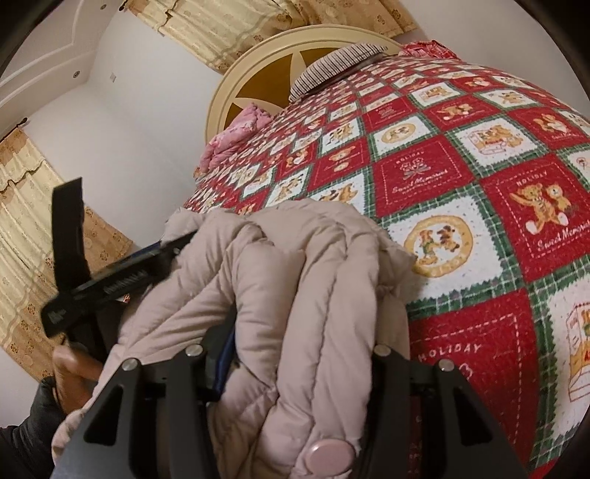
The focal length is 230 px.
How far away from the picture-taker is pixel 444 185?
0.454 feet

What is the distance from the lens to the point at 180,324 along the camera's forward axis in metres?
0.106

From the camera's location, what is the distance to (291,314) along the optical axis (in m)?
0.096

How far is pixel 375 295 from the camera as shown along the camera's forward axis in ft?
0.278

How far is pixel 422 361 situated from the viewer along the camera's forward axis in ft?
0.279

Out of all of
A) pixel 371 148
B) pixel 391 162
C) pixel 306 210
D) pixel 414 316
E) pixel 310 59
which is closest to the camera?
pixel 414 316

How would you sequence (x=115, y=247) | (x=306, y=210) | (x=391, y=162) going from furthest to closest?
(x=115, y=247) > (x=391, y=162) > (x=306, y=210)

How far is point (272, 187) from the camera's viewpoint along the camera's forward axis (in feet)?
1.208

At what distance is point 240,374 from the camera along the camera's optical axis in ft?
0.266

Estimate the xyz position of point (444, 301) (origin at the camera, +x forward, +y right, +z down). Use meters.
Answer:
(0.095, 0.081, 0.025)

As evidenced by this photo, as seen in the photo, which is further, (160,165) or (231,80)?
(160,165)

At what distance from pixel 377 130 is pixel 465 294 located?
0.888ft

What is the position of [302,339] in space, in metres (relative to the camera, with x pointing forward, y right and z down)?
(0.085, 0.006, 0.034)

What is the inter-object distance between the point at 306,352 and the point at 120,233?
84.32 inches

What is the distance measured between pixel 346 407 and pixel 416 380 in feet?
0.094

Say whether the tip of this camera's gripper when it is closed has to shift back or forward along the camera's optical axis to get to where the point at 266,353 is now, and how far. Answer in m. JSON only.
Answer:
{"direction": "back", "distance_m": 0.042}

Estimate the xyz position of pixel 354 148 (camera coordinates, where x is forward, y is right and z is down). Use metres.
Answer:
(0.277, 0.090, -0.143)

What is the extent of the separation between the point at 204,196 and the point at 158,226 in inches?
53.64

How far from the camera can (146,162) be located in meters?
1.871

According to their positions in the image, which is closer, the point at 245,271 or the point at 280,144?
the point at 245,271

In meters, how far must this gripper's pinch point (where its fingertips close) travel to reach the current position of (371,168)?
0.180

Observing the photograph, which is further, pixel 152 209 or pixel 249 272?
pixel 152 209

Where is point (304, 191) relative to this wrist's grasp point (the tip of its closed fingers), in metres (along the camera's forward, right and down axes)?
(0.155, 0.020, -0.116)

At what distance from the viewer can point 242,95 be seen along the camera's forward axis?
1354 millimetres

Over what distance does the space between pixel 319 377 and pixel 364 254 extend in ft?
0.186

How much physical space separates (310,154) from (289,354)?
35.0 centimetres

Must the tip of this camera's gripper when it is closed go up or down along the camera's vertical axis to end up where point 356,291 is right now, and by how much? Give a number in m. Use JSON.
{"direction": "up", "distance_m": 0.021}
